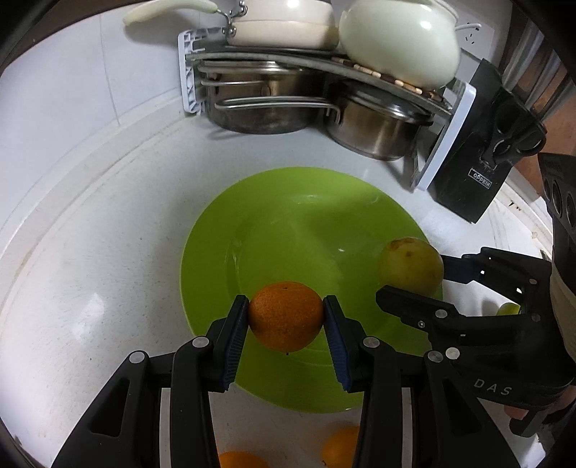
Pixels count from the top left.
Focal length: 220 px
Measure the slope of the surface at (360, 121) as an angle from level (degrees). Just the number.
85
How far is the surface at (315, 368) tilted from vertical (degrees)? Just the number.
70
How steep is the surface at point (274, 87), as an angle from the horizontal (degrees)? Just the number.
87
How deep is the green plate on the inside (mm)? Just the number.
16
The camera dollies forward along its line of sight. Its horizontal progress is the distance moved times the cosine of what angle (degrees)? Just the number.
53
